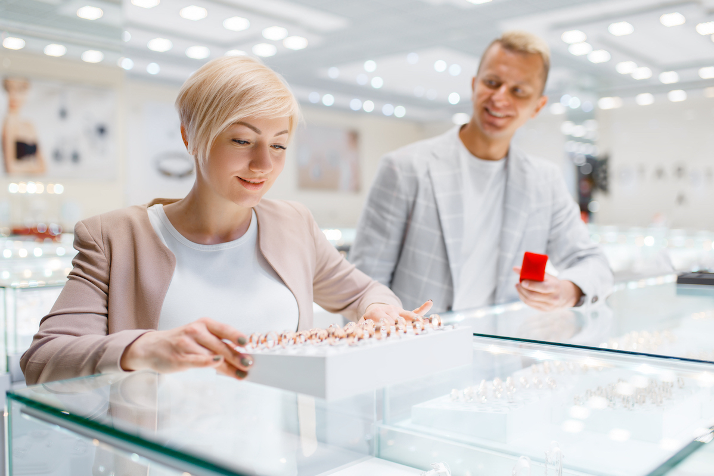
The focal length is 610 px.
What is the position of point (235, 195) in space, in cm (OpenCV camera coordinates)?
(-23, -8, 116)

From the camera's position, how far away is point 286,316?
126cm

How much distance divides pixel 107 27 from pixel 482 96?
13.2ft

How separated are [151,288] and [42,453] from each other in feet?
1.38

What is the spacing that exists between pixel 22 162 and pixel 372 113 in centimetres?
873

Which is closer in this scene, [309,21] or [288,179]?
[309,21]

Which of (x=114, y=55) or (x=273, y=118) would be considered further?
(x=114, y=55)

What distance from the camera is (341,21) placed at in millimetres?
6500

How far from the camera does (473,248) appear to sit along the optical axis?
76.6 inches

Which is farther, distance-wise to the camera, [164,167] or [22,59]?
[164,167]

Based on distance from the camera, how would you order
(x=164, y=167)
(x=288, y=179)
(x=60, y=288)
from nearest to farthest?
1. (x=60, y=288)
2. (x=164, y=167)
3. (x=288, y=179)

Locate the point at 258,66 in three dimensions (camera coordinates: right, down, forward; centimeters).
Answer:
(-19, -32, 115)

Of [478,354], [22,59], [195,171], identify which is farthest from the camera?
[22,59]

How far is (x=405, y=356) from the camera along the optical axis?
0.84 metres

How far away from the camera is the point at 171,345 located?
82cm

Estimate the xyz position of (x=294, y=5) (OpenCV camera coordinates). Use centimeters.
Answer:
(-61, -227, 596)

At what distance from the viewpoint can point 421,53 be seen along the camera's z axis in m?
7.83

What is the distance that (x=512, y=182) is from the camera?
6.43 ft

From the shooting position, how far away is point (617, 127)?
10.0m

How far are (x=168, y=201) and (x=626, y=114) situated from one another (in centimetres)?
1008

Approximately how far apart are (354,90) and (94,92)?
615cm

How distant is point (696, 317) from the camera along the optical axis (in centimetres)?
150

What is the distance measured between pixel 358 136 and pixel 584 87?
536cm
